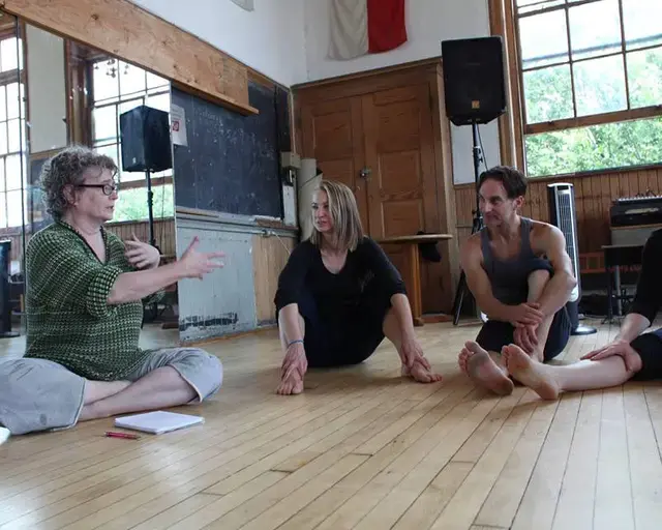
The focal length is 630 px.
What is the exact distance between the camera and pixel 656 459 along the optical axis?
1.24m

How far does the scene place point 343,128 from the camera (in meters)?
6.03

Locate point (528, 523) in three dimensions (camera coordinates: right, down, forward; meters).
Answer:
(0.30, 0.39, 0.95)

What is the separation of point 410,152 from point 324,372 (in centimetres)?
349

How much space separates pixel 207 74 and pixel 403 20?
2.11 m

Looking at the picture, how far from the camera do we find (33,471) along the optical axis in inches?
55.1

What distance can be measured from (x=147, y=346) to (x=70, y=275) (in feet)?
6.88

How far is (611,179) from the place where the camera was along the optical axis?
17.0 feet

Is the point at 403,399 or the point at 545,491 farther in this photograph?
the point at 403,399

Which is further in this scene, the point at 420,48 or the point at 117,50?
the point at 420,48

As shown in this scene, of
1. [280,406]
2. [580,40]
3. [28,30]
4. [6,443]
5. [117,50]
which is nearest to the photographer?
[6,443]

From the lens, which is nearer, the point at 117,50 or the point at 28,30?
the point at 28,30

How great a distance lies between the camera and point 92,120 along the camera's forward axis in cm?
354

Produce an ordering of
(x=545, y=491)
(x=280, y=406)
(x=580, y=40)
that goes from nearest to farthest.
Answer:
(x=545, y=491), (x=280, y=406), (x=580, y=40)

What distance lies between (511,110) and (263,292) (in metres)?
2.71

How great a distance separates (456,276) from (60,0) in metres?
3.72

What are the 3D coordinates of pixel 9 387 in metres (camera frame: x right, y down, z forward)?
(-0.86, 0.33, 1.70)

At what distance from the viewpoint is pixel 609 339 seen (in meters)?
3.31

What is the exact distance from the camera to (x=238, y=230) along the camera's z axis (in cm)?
511

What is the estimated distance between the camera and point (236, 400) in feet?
7.10

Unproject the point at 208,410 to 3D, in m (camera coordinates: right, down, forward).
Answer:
(-0.39, 0.46, 2.00)

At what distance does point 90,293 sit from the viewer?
1.73 meters

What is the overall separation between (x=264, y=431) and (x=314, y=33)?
540cm
